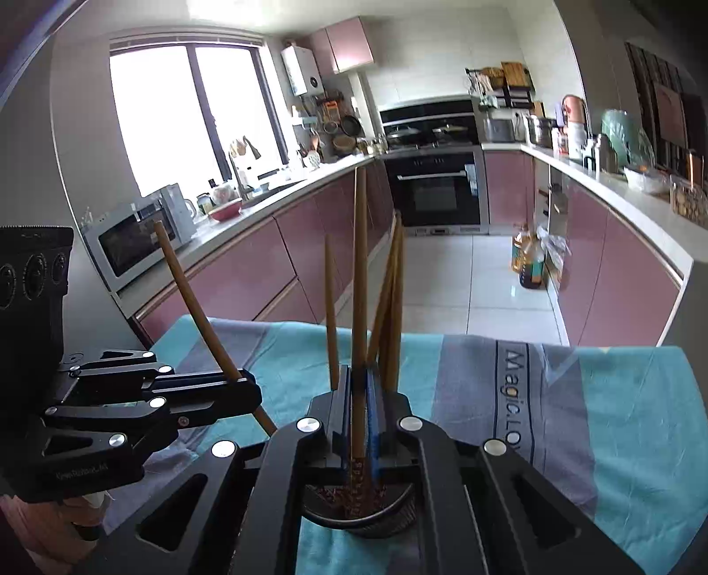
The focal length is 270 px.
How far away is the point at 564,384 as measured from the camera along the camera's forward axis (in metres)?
0.199

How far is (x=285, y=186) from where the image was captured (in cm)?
159.3

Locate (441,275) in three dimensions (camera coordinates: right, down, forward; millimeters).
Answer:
(552, -197, 1691)

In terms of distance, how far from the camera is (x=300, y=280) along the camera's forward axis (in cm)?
121.8

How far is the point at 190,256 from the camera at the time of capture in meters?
0.694

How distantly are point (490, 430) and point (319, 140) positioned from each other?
2388 millimetres

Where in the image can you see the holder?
(359,518)

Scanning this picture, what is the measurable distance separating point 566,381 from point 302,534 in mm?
274

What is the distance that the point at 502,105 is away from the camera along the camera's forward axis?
5.181 feet

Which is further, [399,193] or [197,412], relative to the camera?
[399,193]

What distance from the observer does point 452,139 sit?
1.732 metres

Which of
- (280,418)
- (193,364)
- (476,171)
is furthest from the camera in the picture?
(476,171)

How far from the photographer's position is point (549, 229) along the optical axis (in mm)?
1189

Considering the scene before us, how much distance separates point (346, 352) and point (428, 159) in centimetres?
196.5

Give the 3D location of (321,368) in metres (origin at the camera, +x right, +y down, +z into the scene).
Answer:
(-0.040, 0.072, 0.305)

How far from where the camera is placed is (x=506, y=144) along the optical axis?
4.995 feet

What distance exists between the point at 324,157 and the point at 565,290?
2.062 metres

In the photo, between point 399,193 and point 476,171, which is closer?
point 476,171
